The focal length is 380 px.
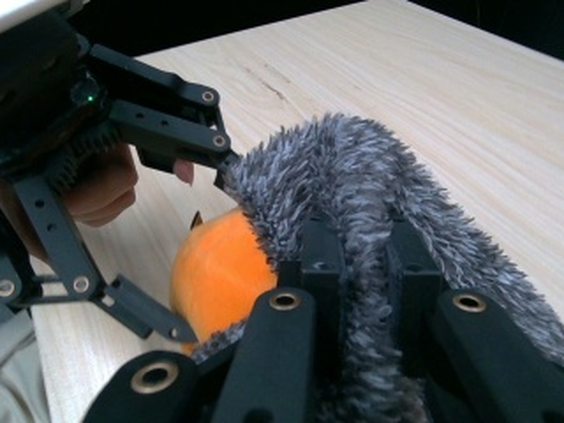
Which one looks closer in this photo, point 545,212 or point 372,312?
point 372,312

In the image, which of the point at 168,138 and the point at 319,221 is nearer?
the point at 319,221

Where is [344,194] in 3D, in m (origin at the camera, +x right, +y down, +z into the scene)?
(0.016, -0.004, 0.097)

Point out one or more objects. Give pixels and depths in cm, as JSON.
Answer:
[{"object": "grey cover", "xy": [365, 219], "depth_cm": 9.0}]

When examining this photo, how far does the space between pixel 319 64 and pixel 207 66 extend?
139 millimetres

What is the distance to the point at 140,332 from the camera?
14.2 centimetres

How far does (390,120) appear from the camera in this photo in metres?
0.375

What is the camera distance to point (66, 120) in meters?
0.154

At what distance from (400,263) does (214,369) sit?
3.9 cm

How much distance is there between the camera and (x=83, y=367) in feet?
0.726

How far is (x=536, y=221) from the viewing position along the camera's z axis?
0.271 meters

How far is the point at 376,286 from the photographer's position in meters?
0.081

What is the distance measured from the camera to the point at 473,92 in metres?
0.405

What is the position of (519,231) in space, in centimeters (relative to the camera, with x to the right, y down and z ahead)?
(17.3, 1.5, 26.5)

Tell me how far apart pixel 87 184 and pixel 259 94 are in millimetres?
273

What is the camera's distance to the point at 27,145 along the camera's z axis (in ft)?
0.482

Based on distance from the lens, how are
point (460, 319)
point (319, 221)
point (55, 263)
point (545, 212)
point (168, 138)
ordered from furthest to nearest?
1. point (545, 212)
2. point (168, 138)
3. point (55, 263)
4. point (319, 221)
5. point (460, 319)
